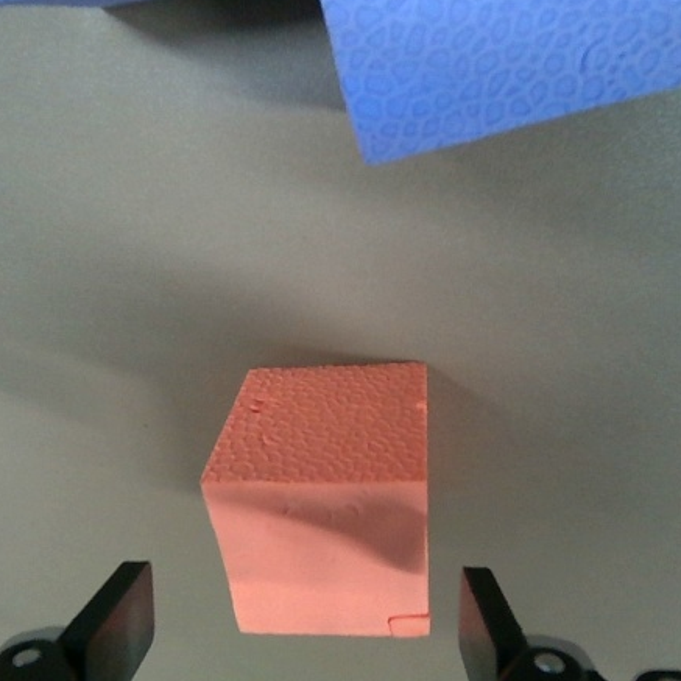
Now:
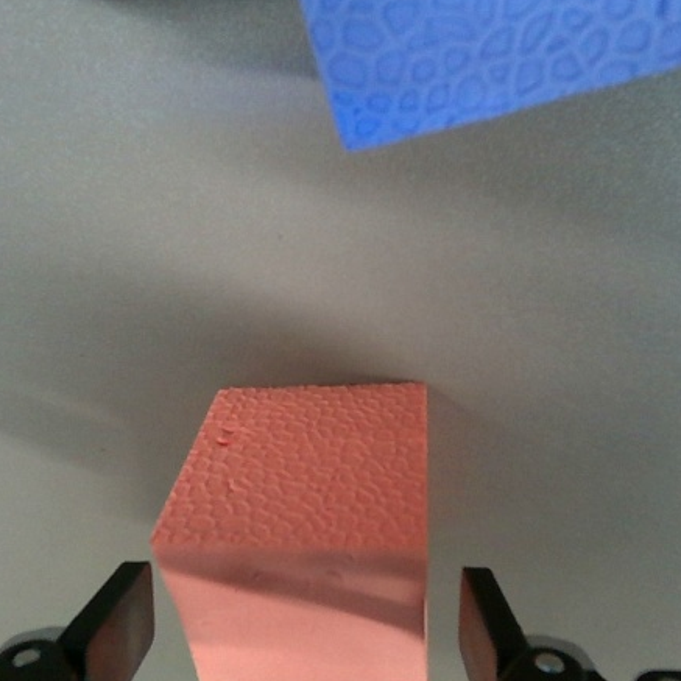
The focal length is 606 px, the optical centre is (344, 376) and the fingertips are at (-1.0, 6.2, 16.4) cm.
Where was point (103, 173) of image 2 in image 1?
[138, 178]
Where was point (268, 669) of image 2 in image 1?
[294, 600]
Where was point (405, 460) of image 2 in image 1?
[409, 420]
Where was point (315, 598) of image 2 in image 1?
[335, 530]
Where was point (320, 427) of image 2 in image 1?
[337, 397]
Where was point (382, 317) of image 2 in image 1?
[389, 306]
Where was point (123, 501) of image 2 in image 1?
[167, 473]
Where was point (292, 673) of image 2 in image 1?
[313, 604]
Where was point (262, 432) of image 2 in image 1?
[288, 401]
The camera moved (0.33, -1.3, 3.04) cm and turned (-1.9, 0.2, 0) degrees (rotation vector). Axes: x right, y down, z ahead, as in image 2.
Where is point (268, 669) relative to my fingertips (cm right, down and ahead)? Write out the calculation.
Same point in image 1: (294, 600)
Lens distortion: small
Corrected for the turn = (294, 600) rotated by (1.9, -0.2, 0) degrees = (292, 577)
Shift in y = 577 - 669 = -92 px
Pixels from centre = 577 - 376 = 201 px
Depth = (focal length * move down - pixels from centre * move ahead) / shift = (606 * (-1.3) - 201 * 3.04) / (-92) = (-787.8 - 611.04) / (-92) = -1398.84 / (-92) = 15.2 cm
Right of the camera = (x - centre x) * depth / focal length = (268 - 344) * 15.2 / 606 = -1.9 cm
Down from the camera = (y - centre y) * depth / focal length = (669 - 376) * 15.2 / 606 = 7.3 cm
From the fingertips = (right, down, depth) - fingertips = (-1.9, 7.3, 15.2) - (-1.0, 6.2, 16.4) = (-0.9, 1.1, -1.2) cm
Between the fingers? maybe
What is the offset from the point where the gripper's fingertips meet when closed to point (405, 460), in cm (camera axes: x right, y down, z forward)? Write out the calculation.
Same point in image 1: (409, 420)
Lens distortion: small
Corrected for the turn = (409, 420) rotated by (1.9, -0.2, 0) degrees = (407, 400)
Shift in y = 400 - 460 = -60 px
Pixels from centre = 400 - 376 = 24 px
Depth = (focal length * move down - pixels from centre * move ahead) / shift = (606 * (-1.3) - 24 * 3.04) / (-60) = (-787.8 - 72.96) / (-60) = -860.76 / (-60) = 14.3 cm
Right of the camera = (x - centre x) * depth / focal length = (405 - 344) * 14.3 / 606 = 1.4 cm
Down from the camera = (y - centre y) * depth / focal length = (460 - 376) * 14.3 / 606 = 2.0 cm
From the fingertips = (right, down, depth) - fingertips = (1.4, 2.0, 14.3) - (-1.0, 6.2, 16.4) = (2.4, -4.2, -2.1) cm
Between the fingers? no
